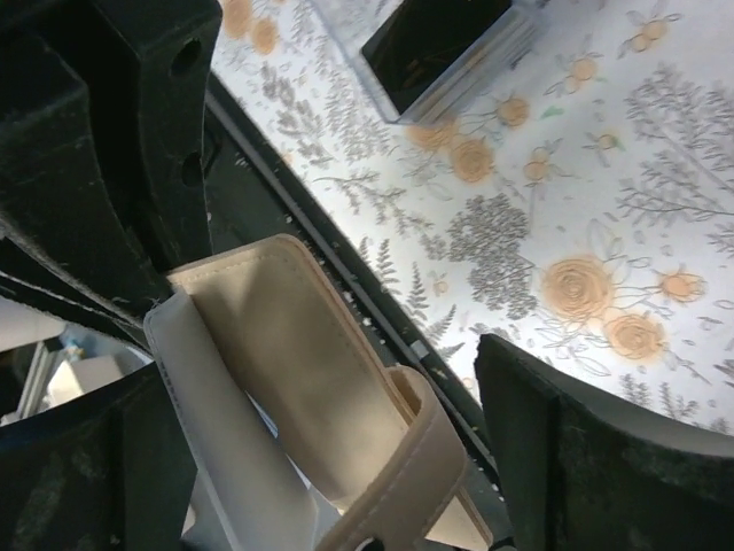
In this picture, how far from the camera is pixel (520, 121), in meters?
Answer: Looks like 0.311 meters.
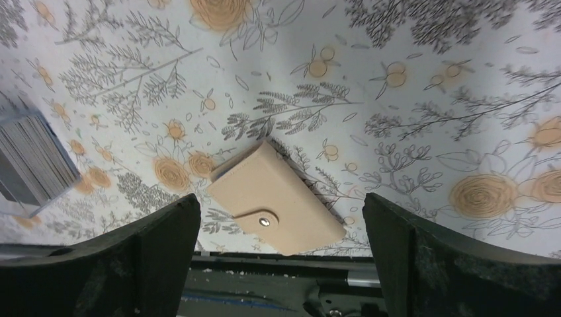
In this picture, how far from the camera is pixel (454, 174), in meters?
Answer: Looks like 0.193 meters.
